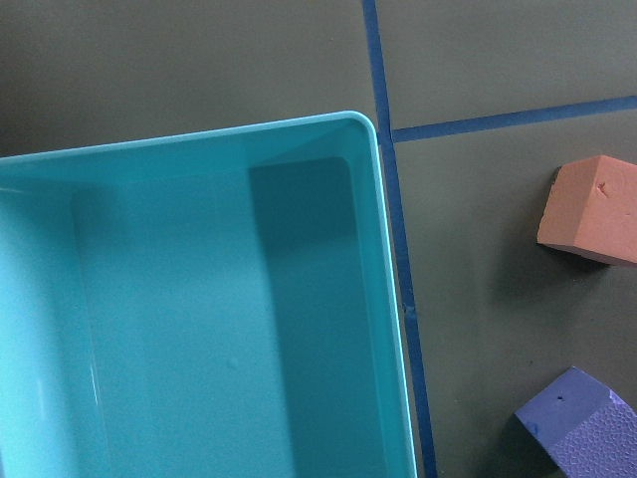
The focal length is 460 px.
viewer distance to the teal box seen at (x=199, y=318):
36.7 cm
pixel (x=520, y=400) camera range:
36.6 cm
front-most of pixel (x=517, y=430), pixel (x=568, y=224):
pixel (x=568, y=224)
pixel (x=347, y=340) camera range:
36.5 cm
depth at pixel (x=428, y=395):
36.8 cm
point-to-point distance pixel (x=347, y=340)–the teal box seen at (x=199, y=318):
11.9 cm
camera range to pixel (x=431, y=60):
35.3 cm
